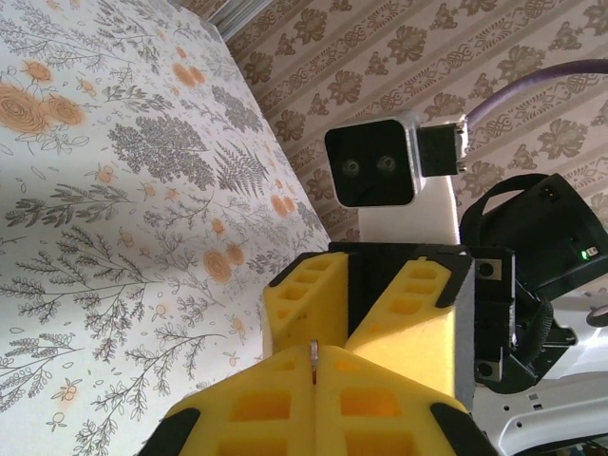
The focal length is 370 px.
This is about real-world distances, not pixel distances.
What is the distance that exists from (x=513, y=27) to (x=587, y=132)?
0.211m

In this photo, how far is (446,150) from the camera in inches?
6.53

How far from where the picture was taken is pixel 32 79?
12.34 inches

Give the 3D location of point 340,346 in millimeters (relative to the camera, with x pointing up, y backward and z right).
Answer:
(-52, -162, 15)

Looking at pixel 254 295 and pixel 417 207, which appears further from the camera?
pixel 254 295

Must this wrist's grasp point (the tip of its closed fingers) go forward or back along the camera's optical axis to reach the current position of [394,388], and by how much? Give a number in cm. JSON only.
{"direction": "back", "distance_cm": 2.5}

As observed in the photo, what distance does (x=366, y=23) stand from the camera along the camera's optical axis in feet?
2.253

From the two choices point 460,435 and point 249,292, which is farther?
point 249,292

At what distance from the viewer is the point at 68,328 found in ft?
0.806

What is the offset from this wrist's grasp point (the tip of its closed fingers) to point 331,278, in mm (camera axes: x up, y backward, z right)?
(14, -60, 8)

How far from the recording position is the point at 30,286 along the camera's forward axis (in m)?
0.238

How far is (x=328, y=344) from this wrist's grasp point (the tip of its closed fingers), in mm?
58

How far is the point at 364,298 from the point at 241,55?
748 mm

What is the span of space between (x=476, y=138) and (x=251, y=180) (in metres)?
0.406

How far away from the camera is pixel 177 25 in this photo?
59.6 cm

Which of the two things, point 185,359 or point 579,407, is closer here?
point 185,359

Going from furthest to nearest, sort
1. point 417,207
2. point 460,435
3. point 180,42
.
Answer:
point 180,42 → point 417,207 → point 460,435

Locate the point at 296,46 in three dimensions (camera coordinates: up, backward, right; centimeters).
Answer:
(36.9, -74.3, -2.1)

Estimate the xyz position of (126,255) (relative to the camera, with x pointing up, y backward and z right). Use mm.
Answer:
(-22, -312, -153)

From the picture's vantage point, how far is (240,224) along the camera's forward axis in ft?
1.580

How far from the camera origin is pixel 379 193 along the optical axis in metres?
0.179

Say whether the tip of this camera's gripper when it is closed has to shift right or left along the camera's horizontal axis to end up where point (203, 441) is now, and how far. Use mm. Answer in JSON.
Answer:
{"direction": "left", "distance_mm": 17}

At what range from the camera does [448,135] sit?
164 millimetres

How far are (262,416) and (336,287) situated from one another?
0.090 m

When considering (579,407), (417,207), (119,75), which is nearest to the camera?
(417,207)

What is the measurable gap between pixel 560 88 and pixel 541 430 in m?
0.519

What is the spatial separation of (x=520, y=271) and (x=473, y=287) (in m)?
0.095
